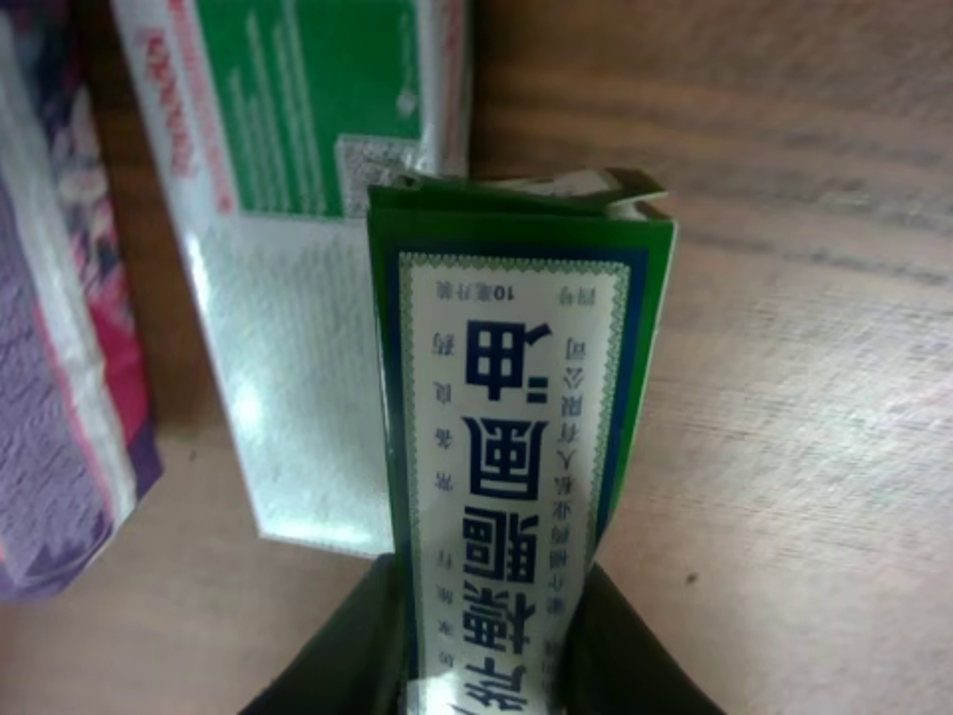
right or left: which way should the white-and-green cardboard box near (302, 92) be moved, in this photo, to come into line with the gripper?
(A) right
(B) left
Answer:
A
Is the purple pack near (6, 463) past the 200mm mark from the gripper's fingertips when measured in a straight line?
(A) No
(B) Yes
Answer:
A
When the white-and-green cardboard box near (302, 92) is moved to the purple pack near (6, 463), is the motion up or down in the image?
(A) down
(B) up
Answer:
A
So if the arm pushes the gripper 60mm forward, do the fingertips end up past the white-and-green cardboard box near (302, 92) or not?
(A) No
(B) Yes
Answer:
B
